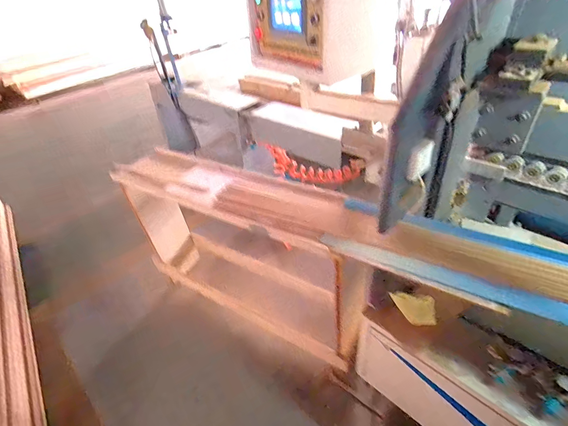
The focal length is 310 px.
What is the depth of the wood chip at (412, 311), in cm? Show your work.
Edge pixels: (389, 296), (435, 302)
Real span ≈ 14.5 cm
Apparent span = √((435 - 389)² + (302 - 296)²) = 46 px
Distance from the camera = focal length · real span / apparent span = 310 · 14.5 / 46 = 97.7 cm
